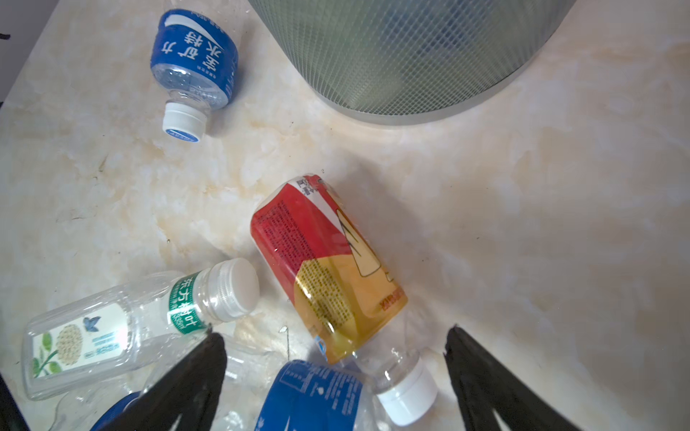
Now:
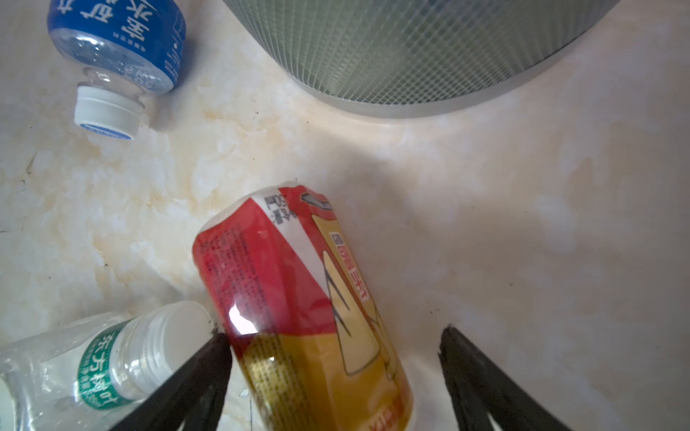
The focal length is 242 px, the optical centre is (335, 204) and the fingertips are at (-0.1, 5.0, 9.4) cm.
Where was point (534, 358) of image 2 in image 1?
[494, 287]
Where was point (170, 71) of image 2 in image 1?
[228, 92]
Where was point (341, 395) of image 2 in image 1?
[360, 287]
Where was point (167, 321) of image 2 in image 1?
[231, 269]
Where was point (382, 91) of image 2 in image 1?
[387, 106]
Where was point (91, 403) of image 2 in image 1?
[177, 324]
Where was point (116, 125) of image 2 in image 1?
[191, 130]
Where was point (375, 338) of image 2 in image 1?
[377, 259]
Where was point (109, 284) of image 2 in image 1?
[170, 254]
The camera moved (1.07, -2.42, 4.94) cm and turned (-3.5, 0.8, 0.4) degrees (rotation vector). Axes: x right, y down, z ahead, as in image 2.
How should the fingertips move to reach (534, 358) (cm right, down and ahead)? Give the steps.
In image 1: (494, 287)
Lens distortion: small
Without the rotation = (494, 287) rotated by (3.5, -0.8, -0.4) degrees = (487, 269)
Disparity in y = 269 − 358 = -89 px
Pixels from centre = 269 − 204 = 65 px
Depth = (focal length × move down − pixels from centre × move ahead) / disparity = (242 × (-2.42) − 65 × 4.94) / (-89) = (-585.64 − 321.1) / (-89) = -906.74 / (-89) = 10.2 cm
Right of the camera ≈ 8.5 cm
Down from the camera ≈ 6.1 cm
Offset = (right, down, depth) − fingertips = (8.5, 6.1, 10.2) − (-0.1, 5.0, 9.4) = (8.6, 1.1, 0.8) cm
If I closed now, would that point be between the fingertips? no
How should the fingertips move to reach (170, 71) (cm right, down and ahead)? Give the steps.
In image 1: (228, 92)
Lens distortion: small
Without the rotation = (228, 92) rotated by (3.5, -0.8, -0.4) degrees = (220, 74)
Disparity in x = 220 − 170 = 50 px
Pixels from centre = 220 − 335 = -115 px
Depth = (focal length × move right − pixels from centre × move ahead) / disparity = (242 × 1.07 − (-115) × 4.94) / 50 = (258.94 − (-568.1)) / 50 = 827.04 / 50 = 16.5 cm
Right of the camera ≈ -11.2 cm
Down from the camera ≈ -8.5 cm
Offset = (right, down, depth) − fingertips = (-11.2, -8.5, 16.5) − (-0.1, 5.0, 9.4) = (-11.1, -13.5, 7.1) cm
If I closed now, would that point be between the fingertips? no
